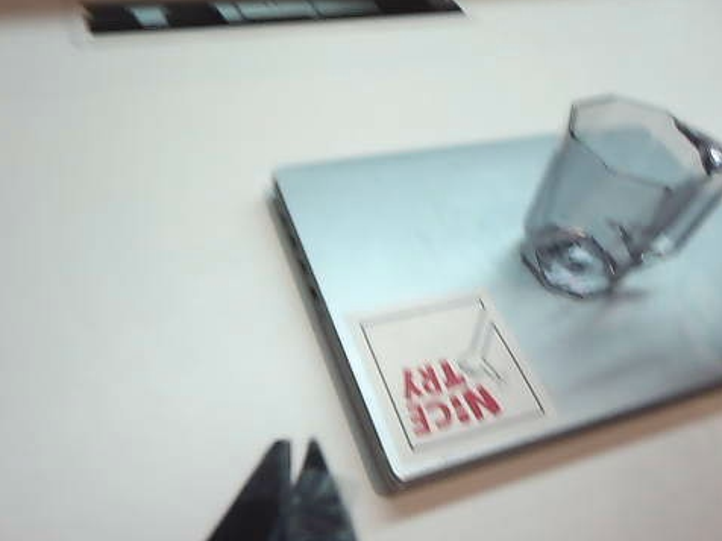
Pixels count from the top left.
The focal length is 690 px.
left or right for the white sticker at pixel (448, 375)
Options: left | right
Answer:
right
How far does the hand have to reach forward to get level with the white sticker at pixel (448, 375)?
Options: 21 centimeters | 6 centimeters | 9 centimeters | 14 centimeters
Answer:
21 centimeters
